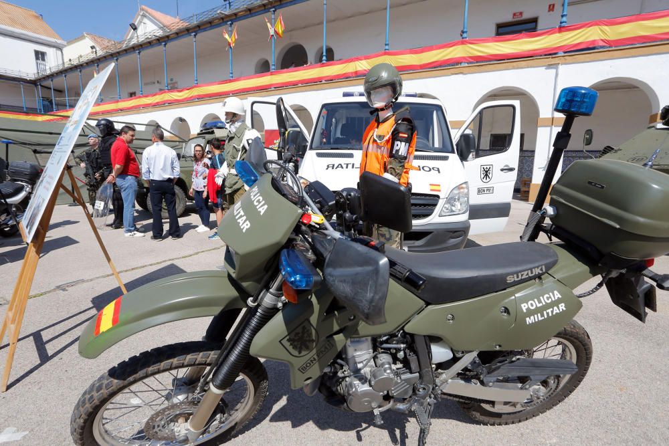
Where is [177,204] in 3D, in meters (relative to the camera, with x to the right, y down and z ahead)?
(-3.51, -0.40, 7.79)

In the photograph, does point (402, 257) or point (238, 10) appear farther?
point (238, 10)

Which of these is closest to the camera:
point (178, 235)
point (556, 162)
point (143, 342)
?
point (556, 162)

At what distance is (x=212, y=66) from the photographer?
2577 centimetres

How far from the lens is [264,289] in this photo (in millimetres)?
1475

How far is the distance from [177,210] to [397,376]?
7.38m

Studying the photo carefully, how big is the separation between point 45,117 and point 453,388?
106 ft

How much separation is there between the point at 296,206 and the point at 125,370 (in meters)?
1.09

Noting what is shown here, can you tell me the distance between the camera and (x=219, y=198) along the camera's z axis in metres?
6.04

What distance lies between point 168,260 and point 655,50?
1289cm

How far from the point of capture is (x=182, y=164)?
8.20 m

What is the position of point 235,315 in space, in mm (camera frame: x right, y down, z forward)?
(-504, 475, 1775)

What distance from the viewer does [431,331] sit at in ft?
5.20

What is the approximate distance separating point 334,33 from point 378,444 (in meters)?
21.9

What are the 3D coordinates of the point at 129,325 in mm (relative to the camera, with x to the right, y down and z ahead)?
(-875, 437, 1483)

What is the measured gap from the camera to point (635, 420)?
6.73 feet

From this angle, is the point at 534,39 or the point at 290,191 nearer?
the point at 290,191

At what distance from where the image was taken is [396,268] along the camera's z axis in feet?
4.56

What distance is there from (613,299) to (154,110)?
2405 centimetres

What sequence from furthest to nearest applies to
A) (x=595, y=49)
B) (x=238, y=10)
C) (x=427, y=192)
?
(x=238, y=10)
(x=595, y=49)
(x=427, y=192)

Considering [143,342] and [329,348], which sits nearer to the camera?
[329,348]

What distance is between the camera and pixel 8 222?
17.9 feet

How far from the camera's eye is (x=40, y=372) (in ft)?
7.97
